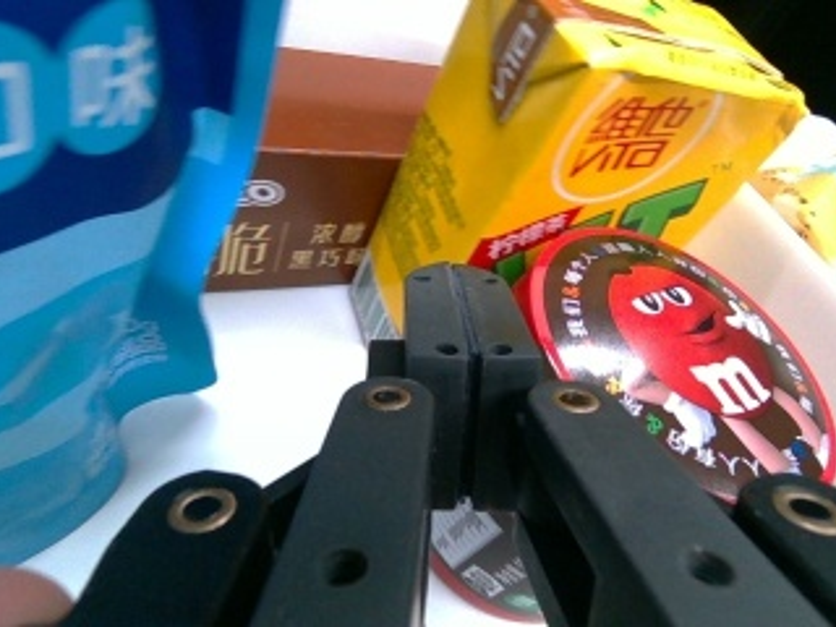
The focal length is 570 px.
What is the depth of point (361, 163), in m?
0.146
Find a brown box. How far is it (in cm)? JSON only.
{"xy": [346, 97], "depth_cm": 15.8}
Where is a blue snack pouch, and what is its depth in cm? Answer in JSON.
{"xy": [61, 113], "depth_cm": 5.6}
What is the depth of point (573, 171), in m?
0.110
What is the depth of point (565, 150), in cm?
10.3
